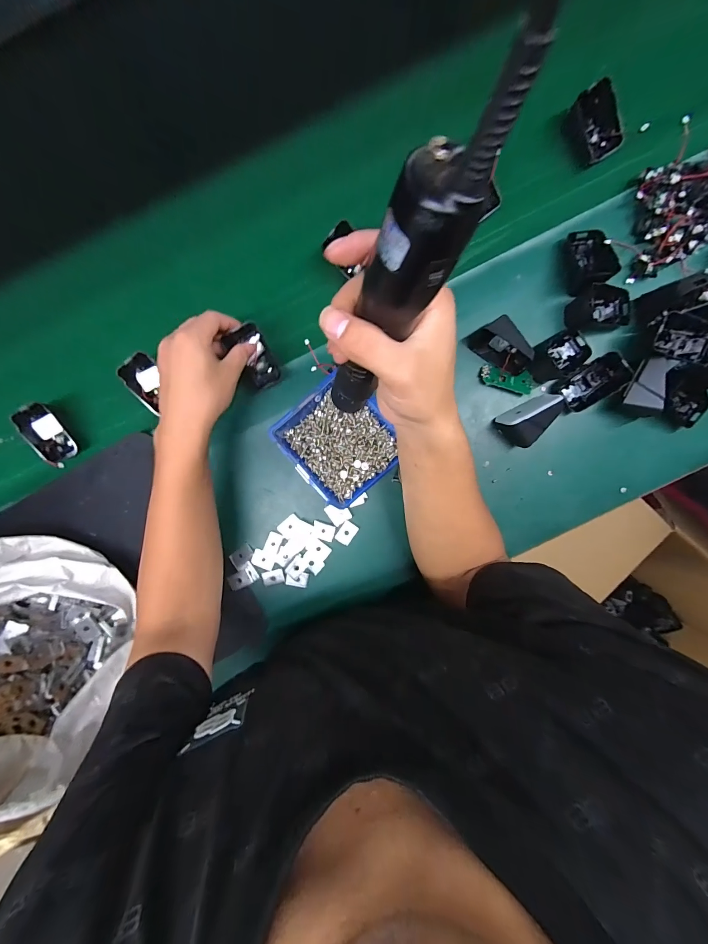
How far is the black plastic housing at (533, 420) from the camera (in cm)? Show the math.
Edges: (503, 437), (565, 402)
Actual span ≈ 8.4 cm
Span in the image = √((565 − 503)² + (437 − 402)²) = 71 px
Focal length ≈ 350 px
Distance = focal length × actual span ÷ span in the image = 350 × 8.4 ÷ 71 = 41.4 cm
